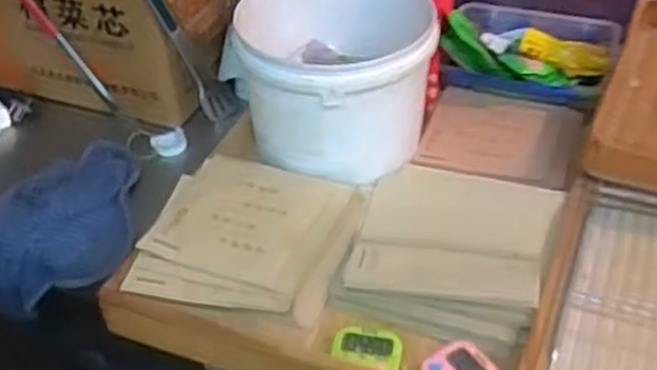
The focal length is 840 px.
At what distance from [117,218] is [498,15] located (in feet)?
1.891

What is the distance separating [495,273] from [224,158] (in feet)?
1.081

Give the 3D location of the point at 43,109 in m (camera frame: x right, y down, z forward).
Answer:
(-0.398, -0.106, 1.175)

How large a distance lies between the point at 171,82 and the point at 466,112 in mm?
379

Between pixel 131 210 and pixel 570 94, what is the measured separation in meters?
0.552

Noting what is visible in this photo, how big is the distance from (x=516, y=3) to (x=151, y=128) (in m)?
0.545

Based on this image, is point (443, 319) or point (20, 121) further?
point (20, 121)

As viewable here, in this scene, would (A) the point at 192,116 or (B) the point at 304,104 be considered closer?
(B) the point at 304,104

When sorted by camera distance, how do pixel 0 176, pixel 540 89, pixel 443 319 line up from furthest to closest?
pixel 0 176 > pixel 540 89 > pixel 443 319

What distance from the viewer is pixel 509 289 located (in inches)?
31.53

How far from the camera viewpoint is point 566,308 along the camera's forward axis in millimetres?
762

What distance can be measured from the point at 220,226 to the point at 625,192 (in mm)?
419

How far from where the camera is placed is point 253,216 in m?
0.885

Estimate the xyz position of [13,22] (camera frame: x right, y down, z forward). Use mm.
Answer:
(-421, -217, 1121)

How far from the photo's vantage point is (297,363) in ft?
2.499

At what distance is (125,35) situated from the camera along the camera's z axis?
3.424ft

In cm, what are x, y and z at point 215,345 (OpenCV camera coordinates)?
(-10.6, 15.0, 79.1)

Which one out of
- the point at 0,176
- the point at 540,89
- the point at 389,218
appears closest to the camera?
the point at 389,218

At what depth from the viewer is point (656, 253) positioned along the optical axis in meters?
0.824

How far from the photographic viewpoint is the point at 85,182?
101.6 centimetres

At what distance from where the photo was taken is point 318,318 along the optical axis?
0.821 meters

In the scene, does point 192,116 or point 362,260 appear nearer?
point 362,260

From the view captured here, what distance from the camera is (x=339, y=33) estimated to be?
3.397 feet
